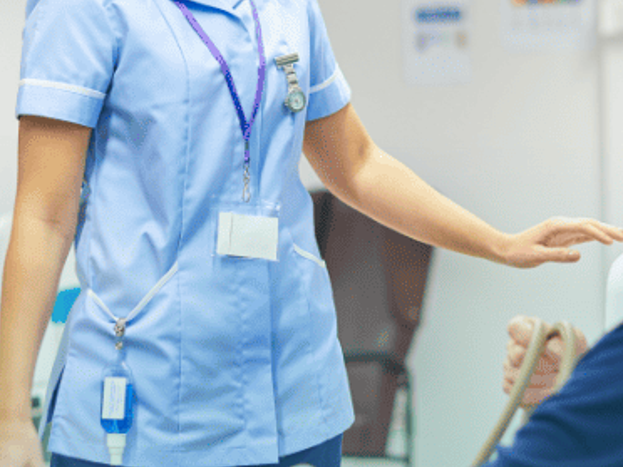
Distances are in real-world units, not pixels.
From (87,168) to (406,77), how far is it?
11.5ft

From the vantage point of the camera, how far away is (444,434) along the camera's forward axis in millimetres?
4916

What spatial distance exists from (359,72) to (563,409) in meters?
4.00

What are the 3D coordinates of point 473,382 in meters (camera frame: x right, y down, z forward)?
(0.59, 0.54, 4.88)

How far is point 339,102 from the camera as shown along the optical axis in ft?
5.54

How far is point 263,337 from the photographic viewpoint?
1.49m

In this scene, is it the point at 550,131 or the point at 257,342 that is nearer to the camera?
the point at 257,342

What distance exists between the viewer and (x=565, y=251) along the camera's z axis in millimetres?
1576

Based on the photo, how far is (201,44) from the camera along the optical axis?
1467 mm

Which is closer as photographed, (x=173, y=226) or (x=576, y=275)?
(x=173, y=226)

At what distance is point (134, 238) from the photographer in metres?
1.43

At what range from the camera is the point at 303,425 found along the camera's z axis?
4.94ft

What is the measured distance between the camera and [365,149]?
1740 mm

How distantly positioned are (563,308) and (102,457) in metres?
3.59

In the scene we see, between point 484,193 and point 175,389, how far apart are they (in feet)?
11.5

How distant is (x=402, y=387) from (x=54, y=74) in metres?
3.23

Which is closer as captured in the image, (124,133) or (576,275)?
(124,133)

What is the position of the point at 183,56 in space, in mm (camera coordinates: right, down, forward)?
(-138, -191, 1450)

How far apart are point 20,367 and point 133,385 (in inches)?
4.6

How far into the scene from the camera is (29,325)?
1.42 m

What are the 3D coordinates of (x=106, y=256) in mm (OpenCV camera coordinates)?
(-217, 25, 1431)
